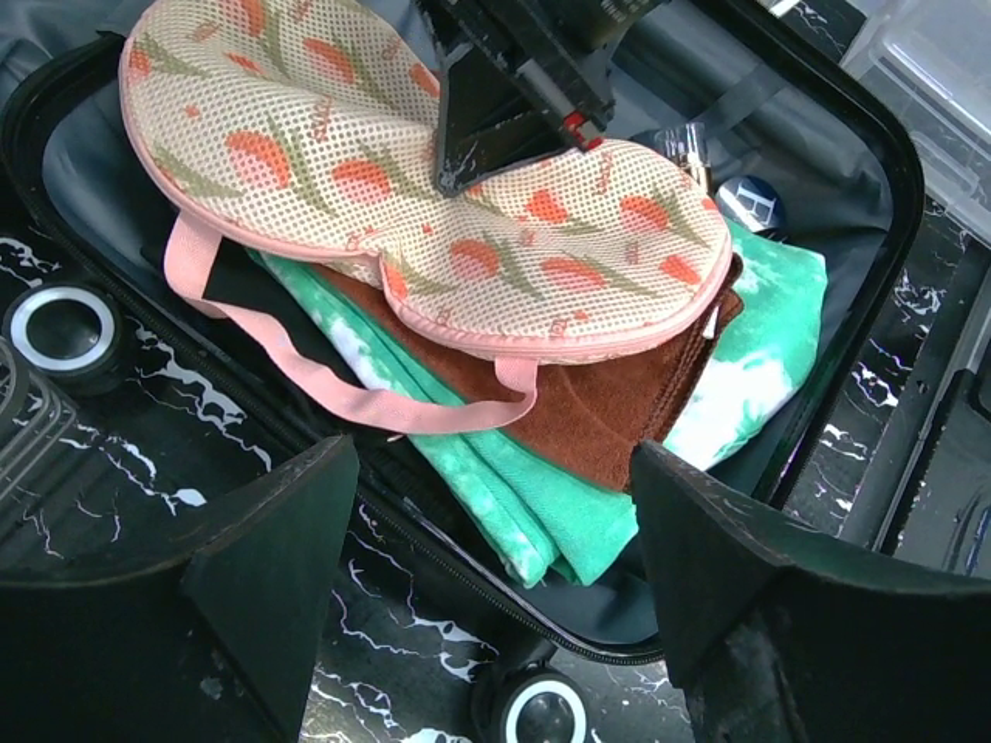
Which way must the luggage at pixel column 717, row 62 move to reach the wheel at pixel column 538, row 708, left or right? left
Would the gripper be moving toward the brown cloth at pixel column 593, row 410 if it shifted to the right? Yes
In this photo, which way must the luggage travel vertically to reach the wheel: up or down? down
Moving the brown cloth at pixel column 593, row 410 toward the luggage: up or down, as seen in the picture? up
